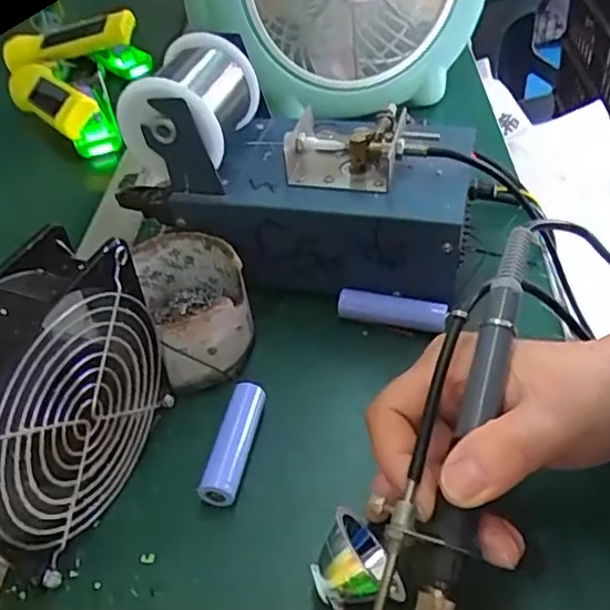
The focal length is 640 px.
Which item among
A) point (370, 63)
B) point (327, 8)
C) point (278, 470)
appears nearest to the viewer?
point (278, 470)

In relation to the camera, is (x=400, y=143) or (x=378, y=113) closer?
(x=400, y=143)

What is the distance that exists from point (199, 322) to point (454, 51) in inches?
16.14

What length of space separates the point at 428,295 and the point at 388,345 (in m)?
0.039

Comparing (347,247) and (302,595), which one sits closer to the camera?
(302,595)

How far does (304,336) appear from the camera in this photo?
1.302 feet

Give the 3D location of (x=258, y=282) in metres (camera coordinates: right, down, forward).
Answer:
(-0.030, -0.015, 0.421)

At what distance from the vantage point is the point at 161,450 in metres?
0.336

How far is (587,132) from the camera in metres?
0.754

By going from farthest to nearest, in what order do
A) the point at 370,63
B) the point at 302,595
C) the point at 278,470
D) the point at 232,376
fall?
the point at 370,63 → the point at 232,376 → the point at 278,470 → the point at 302,595

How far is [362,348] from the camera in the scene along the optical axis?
38.6cm

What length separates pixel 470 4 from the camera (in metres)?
0.577

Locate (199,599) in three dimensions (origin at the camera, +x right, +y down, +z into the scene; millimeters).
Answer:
(-47, 130, 279)

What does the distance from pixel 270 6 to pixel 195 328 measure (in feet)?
1.240

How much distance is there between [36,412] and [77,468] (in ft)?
0.140

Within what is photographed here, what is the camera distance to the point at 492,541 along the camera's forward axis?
230 mm

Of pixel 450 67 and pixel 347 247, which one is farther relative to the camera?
pixel 450 67

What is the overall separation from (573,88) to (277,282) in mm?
1312

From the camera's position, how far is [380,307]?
15.39 inches

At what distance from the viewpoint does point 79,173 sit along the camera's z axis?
0.602 metres

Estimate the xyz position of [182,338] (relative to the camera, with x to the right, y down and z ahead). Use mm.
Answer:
(-64, 18, 334)

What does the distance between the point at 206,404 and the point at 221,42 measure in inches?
8.48

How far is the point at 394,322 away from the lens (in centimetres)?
38.9
